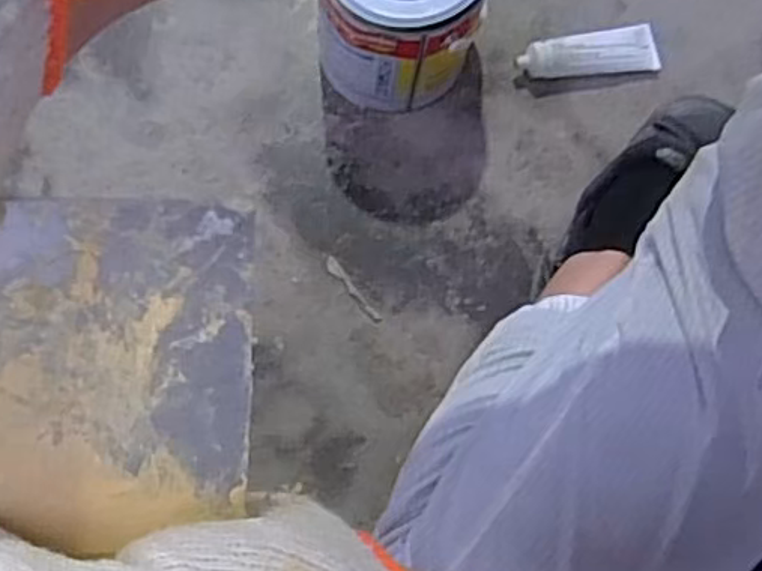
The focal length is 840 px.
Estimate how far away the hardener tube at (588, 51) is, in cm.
87.6
